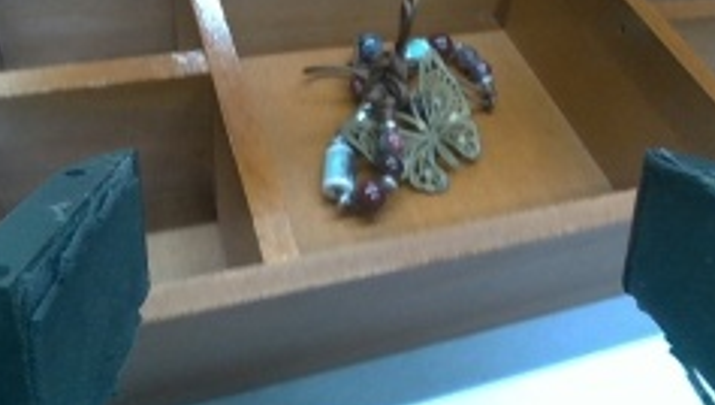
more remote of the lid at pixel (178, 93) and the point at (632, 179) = Not found.
brass butterfly (x, y) = (408, 122)
brown wooden compartment box pixel = (360, 294)
